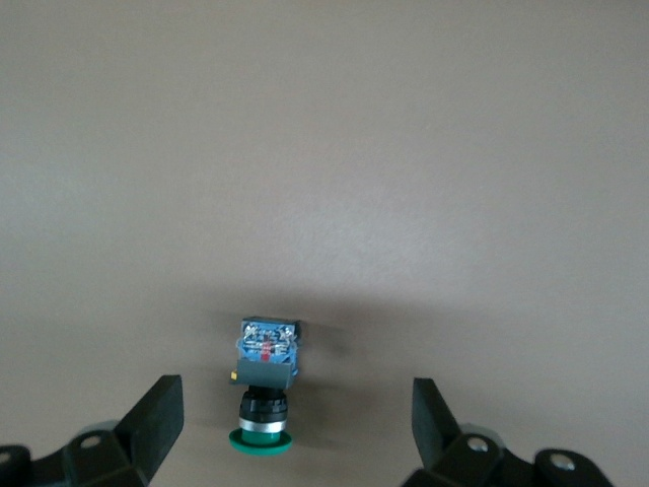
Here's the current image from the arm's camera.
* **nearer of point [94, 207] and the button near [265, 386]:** the button near [265, 386]
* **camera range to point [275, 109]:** 27 cm
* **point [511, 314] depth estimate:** 25 cm
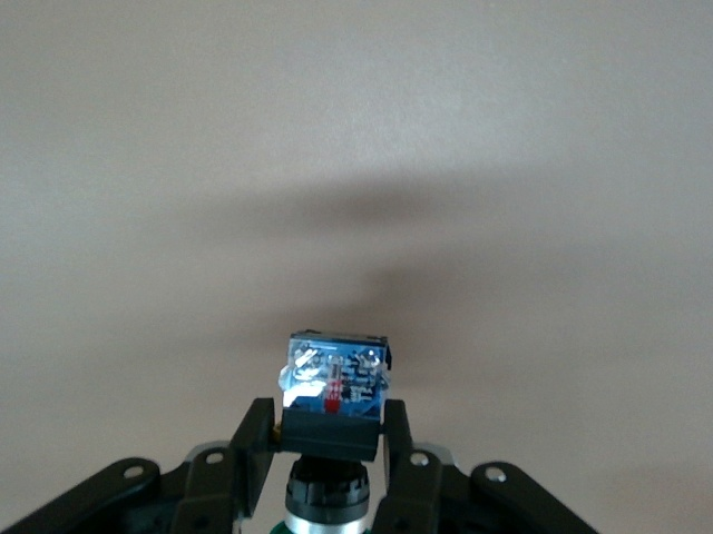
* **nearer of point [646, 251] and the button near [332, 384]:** the button near [332, 384]
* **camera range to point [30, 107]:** 28 cm
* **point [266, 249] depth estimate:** 29 cm
